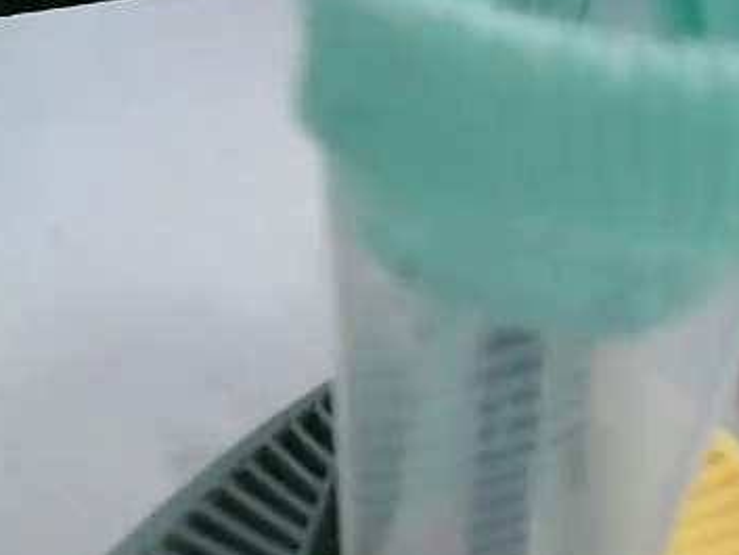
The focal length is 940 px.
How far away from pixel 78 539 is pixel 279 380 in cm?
7.1

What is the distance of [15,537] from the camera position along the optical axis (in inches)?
10.78

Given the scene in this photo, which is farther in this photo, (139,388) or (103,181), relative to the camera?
(103,181)

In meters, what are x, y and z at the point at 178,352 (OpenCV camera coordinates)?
(-0.061, 0.024, 0.313)

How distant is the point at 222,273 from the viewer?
33.6cm

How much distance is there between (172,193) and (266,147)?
1.64 inches

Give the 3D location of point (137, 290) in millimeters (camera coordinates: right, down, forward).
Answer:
(-79, 4, 334)

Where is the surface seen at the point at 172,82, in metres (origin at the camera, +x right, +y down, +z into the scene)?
(-0.085, -0.085, 0.417)

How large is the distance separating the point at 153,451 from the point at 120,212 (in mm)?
109

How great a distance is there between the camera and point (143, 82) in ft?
1.372

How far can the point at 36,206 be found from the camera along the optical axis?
36.7 cm

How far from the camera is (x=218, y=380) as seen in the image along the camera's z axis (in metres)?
0.305

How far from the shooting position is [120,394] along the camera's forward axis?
0.998 feet

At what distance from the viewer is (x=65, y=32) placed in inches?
17.68

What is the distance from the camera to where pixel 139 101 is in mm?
409

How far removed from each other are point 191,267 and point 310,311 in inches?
1.93

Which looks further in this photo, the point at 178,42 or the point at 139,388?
the point at 178,42

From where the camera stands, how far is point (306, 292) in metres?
0.326

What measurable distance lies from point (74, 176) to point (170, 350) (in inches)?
4.05

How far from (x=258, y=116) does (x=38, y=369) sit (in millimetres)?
139
